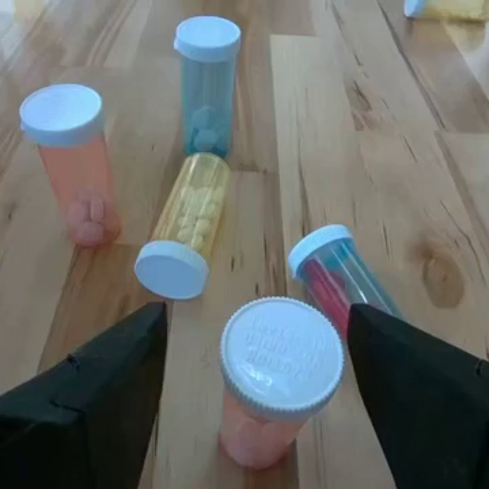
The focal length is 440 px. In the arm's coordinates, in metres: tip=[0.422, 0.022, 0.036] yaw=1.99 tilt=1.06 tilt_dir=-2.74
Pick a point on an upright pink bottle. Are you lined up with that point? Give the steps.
Upright pink bottle: at (277, 386)
Spot straight below the gripper: (266, 324)
Offset right in the image ≈ 0.000 m
Offset up in the image ≈ -0.021 m
Image right, in the arm's axes = (cos(yaw), sin(yaw)) = (cos(1.99), sin(1.99)) = (-0.407, 0.913)
Image up, in the arm's axes = (-sin(yaw), cos(yaw)) = (-0.913, -0.407)
Move = offset right × image right + offset up × image up = 0.000 × (-0.407, 0.913) + (-0.021) × (-0.913, -0.407) = (0.019, 0.009) m
New position = tip + move = (0.422, 0.022) + (0.019, 0.009) = (0.441, 0.031) m
Distance to move = √(0.019² + 0.009²) = 0.021 m
Lined up (within 0.02 m)? 0.021 ≥ 0.02, so no
